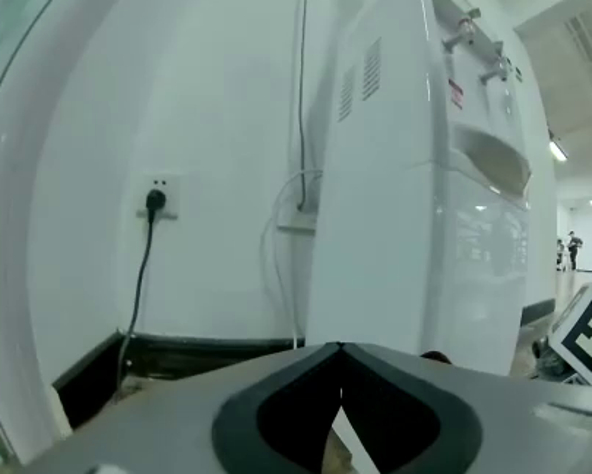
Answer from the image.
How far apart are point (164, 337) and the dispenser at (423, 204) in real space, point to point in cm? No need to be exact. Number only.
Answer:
50
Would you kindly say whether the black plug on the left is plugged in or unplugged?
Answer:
The black plug is plugged into the wall socket.
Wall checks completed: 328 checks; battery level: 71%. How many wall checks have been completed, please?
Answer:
328 checks
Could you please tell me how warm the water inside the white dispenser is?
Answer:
I can't tell from the photo.
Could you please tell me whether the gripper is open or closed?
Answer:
It looks closed.
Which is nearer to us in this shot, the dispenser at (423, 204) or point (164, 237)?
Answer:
dispenser at (423, 204)
